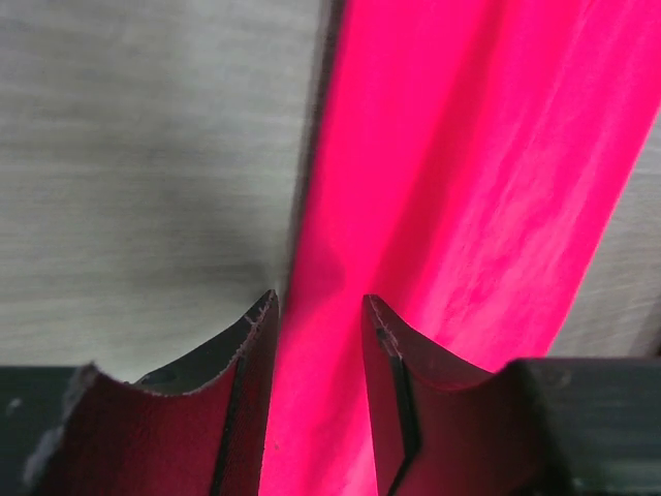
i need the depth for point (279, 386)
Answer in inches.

6.5

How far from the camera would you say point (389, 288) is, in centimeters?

17.3

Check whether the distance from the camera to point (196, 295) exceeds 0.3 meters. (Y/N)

N

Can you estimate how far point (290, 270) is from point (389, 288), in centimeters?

4.6

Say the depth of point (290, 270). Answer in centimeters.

15.1

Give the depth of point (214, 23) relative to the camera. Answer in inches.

4.3

